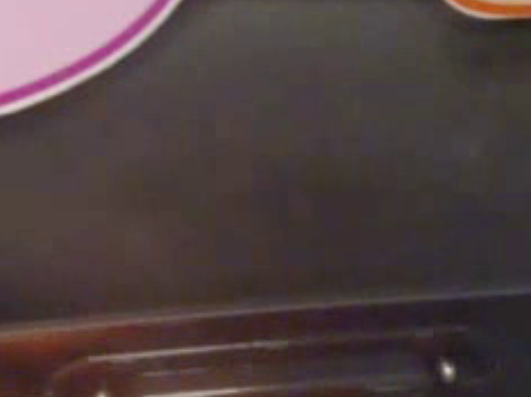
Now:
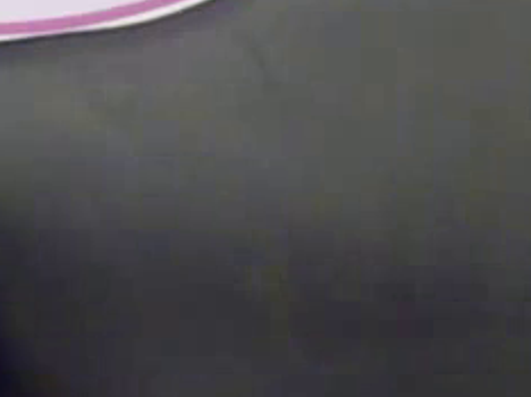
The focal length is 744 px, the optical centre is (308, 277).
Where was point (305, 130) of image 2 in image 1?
[170, 211]
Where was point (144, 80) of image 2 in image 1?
[9, 170]
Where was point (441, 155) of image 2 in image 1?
[304, 226]
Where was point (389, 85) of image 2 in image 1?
[252, 162]
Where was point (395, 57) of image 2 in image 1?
[259, 135]
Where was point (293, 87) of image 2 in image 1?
[157, 170]
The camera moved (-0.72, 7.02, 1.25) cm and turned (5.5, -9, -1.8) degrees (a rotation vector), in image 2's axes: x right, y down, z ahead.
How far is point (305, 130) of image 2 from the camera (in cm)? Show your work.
Same point in image 1: (170, 211)
Lens distortion: too large to triangulate
Depth ≈ 31.9 cm
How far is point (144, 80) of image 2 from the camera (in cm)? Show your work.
Same point in image 1: (9, 170)
Lens distortion: too large to triangulate
Depth ≈ 30.1 cm
